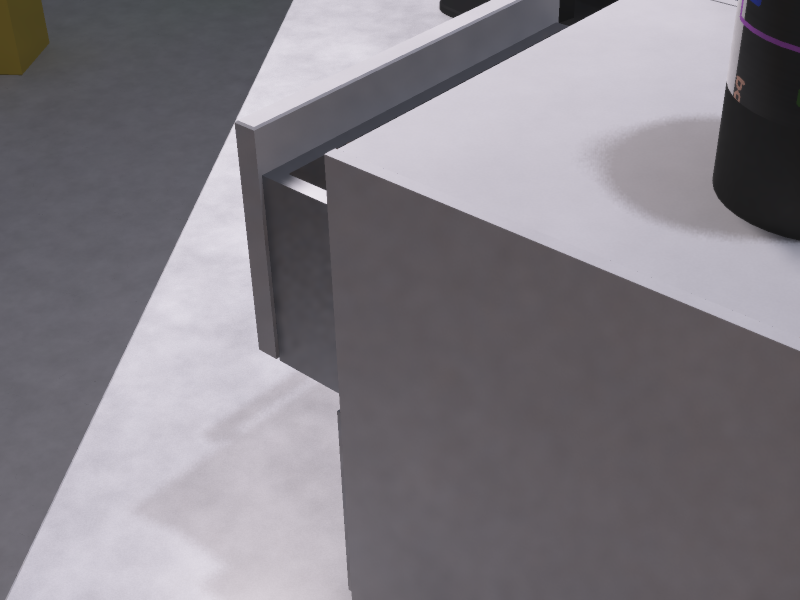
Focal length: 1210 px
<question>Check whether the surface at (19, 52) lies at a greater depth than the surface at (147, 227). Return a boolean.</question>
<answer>true</answer>
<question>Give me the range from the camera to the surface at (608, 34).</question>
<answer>561 millimeters</answer>
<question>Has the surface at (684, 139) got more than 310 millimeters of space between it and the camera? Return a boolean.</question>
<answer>true</answer>
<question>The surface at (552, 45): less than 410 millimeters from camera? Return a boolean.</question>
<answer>false</answer>
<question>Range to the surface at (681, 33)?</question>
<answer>560 millimeters</answer>
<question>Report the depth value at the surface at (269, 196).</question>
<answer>525 millimeters</answer>
